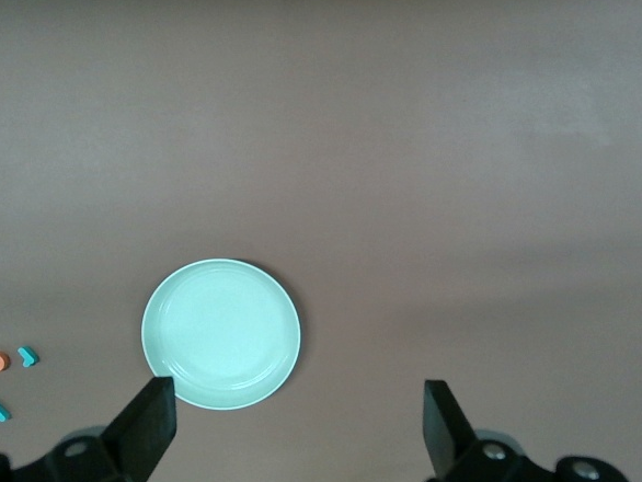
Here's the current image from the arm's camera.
The distance from the camera to pixel x=211, y=468 comes out to 589 mm.
The distance between the lens and pixel x=50, y=217 is 539 mm.
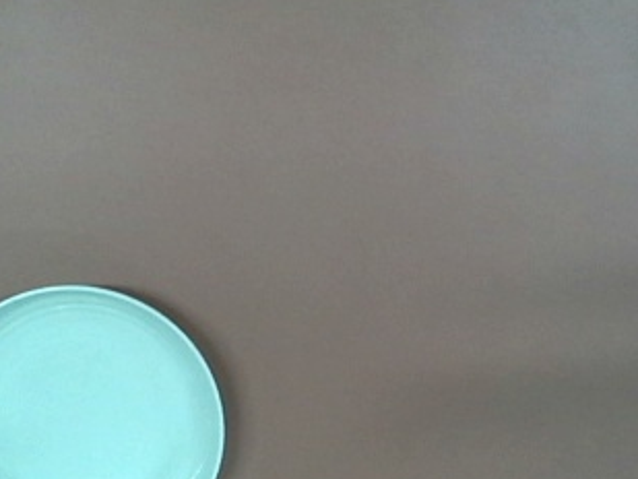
The distance from the camera to pixel x=29, y=444 comes out to 542 mm.
The distance between the lens and pixel x=81, y=382 is 541 mm.
